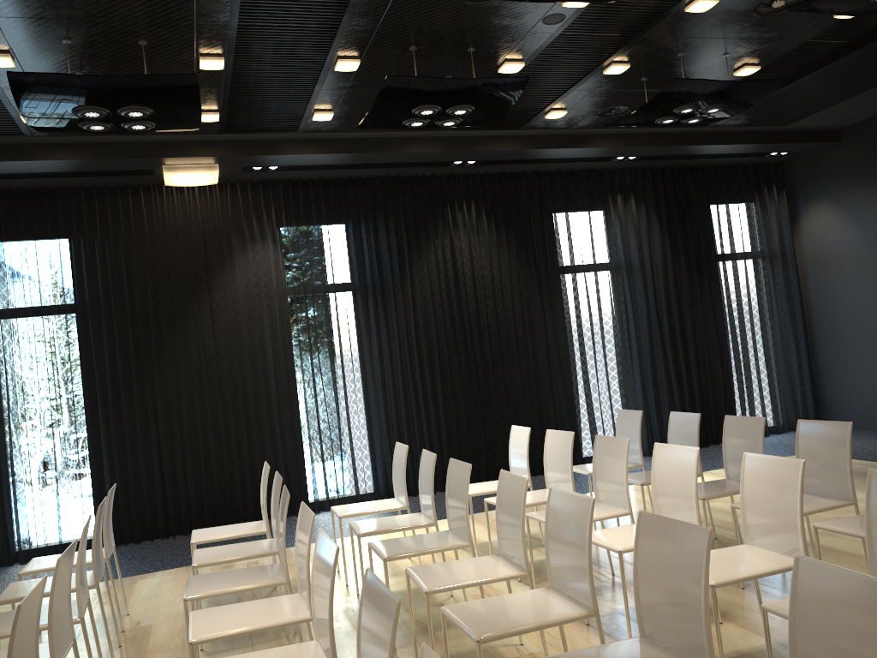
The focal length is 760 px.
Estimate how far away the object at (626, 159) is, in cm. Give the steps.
Endpoints: (613, 159), (637, 158)
Actual span ≈ 27.9 cm
Apparent span = √((637 - 613)² + (159 - 158)²) = 24 px
Depth = focal length × actual span / apparent span = 760 × 27.9 / 24 = 883.5 cm
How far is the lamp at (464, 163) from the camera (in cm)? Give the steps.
Endpoints: (447, 163), (481, 163)
Actual span ≈ 36.7 cm
Apparent span = 481 - 447 = 34 px
Depth = focal length × actual span / apparent span = 760 × 36.7 / 34 = 820.4 cm
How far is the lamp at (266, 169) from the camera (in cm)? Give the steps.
Endpoints: (243, 169), (285, 168)
Actual span ≈ 41.5 cm
Apparent span = √((285 - 243)² + (169 - 168)²) = 42 px
Depth = focal length × actual span / apparent span = 760 × 41.5 / 42 = 751.0 cm
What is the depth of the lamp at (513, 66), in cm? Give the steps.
Endpoints: (499, 66), (524, 66)
Actual span ≈ 19.1 cm
Apparent span = 524 - 499 = 25 px
Depth = focal length × actual span / apparent span = 760 × 19.1 / 25 = 580.6 cm
